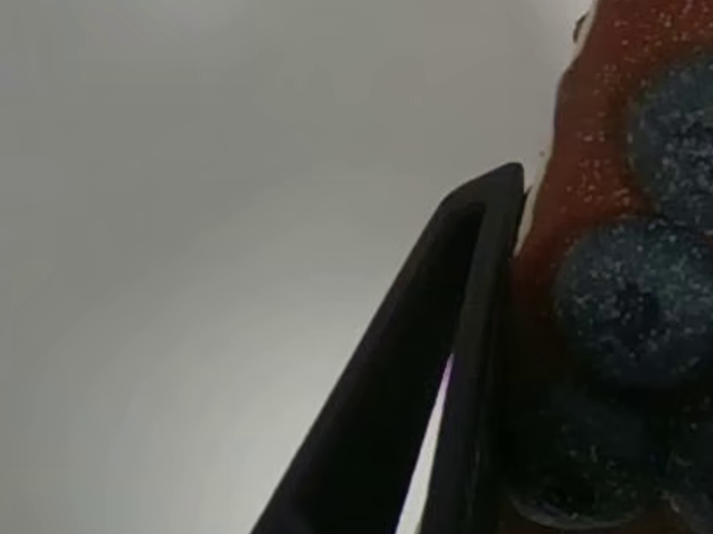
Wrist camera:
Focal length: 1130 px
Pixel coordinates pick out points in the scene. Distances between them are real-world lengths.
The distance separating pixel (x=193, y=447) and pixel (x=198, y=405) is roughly 1.1 centimeters.
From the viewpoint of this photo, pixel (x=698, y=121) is 8.8 centimeters away.
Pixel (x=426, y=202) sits 25.7 centimeters from the camera.
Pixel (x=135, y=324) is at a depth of 29.1 centimeters.
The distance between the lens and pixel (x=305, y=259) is 27.1 centimeters.
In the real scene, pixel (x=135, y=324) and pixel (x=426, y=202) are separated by 8.0 centimeters, point to point.
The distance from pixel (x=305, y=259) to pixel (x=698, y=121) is 18.7 centimeters.
